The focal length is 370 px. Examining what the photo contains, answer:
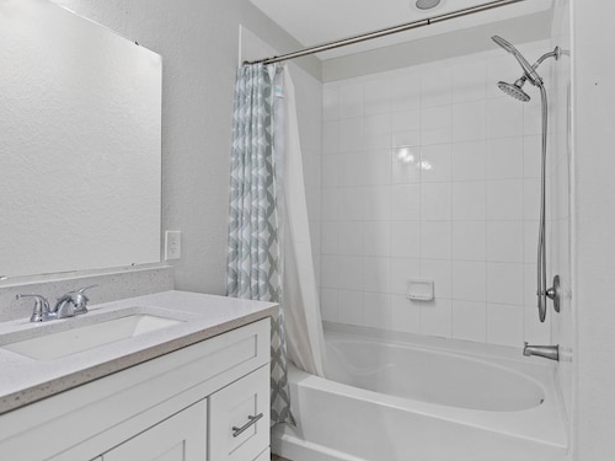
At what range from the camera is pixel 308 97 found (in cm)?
256

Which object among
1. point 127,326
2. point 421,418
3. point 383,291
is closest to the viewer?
point 127,326

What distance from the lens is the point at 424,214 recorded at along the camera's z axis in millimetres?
2349

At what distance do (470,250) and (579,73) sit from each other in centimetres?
133

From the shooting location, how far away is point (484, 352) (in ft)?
7.02

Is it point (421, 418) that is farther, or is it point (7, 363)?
point (421, 418)

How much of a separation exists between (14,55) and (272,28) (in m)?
1.48

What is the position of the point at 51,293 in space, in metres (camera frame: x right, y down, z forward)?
(-0.79, 0.19, 1.17)

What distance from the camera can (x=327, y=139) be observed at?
8.89 ft

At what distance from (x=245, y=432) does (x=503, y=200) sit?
6.03ft

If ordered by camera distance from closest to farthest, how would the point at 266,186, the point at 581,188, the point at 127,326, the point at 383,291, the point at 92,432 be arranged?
the point at 92,432 < the point at 581,188 < the point at 127,326 < the point at 266,186 < the point at 383,291

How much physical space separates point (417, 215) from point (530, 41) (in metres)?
1.19

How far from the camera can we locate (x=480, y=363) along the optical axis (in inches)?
81.1

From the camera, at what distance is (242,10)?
6.45 ft

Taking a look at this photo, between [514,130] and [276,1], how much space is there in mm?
1533

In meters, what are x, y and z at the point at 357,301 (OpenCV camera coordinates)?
(0.35, 0.50, 2.59)

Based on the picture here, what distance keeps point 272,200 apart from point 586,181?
1.22 m

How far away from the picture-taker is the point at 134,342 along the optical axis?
0.88 m

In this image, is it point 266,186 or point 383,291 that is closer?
point 266,186

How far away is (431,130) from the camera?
232 centimetres

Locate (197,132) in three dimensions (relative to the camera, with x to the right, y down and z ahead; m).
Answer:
(-0.51, -0.45, 1.70)

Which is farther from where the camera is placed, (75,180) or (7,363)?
(75,180)

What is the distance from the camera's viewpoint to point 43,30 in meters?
1.14
